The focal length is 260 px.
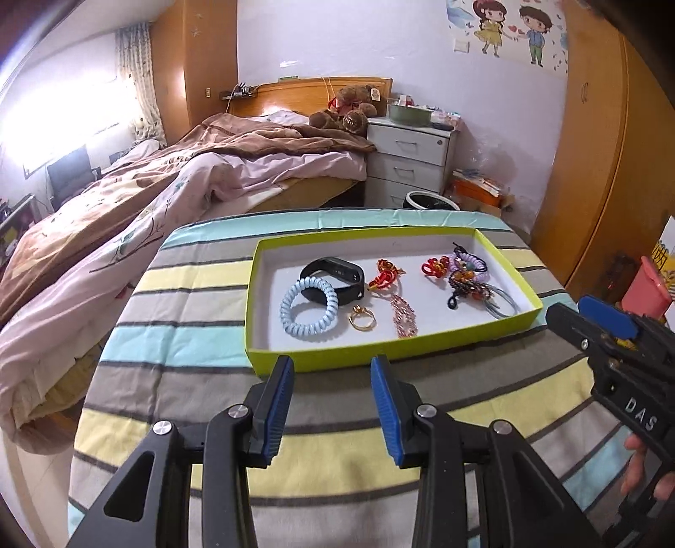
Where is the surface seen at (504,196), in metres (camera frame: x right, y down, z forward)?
(0.974, -0.565, 1.174)

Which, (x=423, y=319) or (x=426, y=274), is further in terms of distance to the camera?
(x=426, y=274)

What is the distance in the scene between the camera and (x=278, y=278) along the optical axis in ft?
0.899

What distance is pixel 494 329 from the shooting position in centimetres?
19.8

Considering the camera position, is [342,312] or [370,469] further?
[342,312]

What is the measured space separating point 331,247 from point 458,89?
1.522 metres

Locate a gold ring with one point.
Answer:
[362, 319]

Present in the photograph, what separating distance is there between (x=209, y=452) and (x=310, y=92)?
1.986 m

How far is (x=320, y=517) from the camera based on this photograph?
11.5cm

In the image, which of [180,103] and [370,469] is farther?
[180,103]

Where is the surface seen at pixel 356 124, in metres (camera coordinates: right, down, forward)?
(0.100, -0.799, 1.018)

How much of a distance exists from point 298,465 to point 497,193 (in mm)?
1485

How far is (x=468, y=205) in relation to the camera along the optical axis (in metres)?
1.213

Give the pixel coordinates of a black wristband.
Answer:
(333, 280)

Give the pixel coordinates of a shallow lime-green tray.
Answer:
[379,348]

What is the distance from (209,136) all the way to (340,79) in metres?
0.978

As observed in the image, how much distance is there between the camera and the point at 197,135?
4.905 ft

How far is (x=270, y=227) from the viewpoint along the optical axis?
0.349m

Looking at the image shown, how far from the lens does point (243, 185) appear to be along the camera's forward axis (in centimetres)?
73.3

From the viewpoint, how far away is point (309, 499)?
12.4 centimetres

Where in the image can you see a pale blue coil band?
(309,309)
